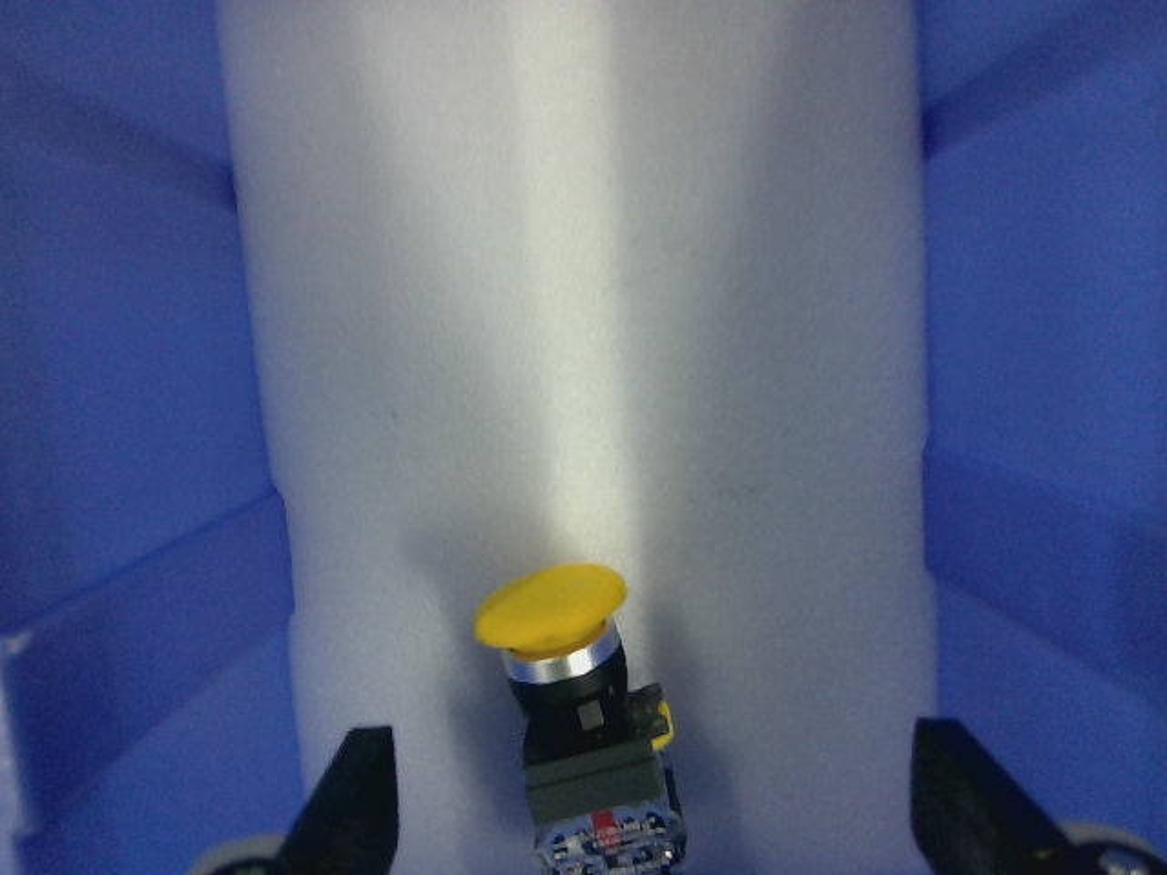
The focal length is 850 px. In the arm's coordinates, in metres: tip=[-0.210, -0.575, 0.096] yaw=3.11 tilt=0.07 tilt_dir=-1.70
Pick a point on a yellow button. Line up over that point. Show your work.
Yellow button: at (557, 620)
Where the gripper would land: (630, 640)
Error right in the picture: about -0.018 m
Error up in the picture: about 0.012 m
Picture right, in the arm's axes = (cos(yaw), sin(yaw)) = (cos(3.11), sin(3.11)) = (-1.000, 0.032)
Picture up, in the arm's axes = (-sin(yaw), cos(yaw)) = (-0.032, -1.000)
Move = error right * picture right + error up * picture up = -0.018 * (-1.000, 0.032) + 0.012 * (-0.032, -1.000) = (0.018, -0.013) m
Target = tip + move = (-0.210, -0.575) + (0.018, -0.013) = (-0.192, -0.588) m
Distance to move = sqrt(0.018^2 + (-0.013)^2) = 0.022 m
Lined up before the move (within 0.02 m)? 0.022 >= 0.02, so no
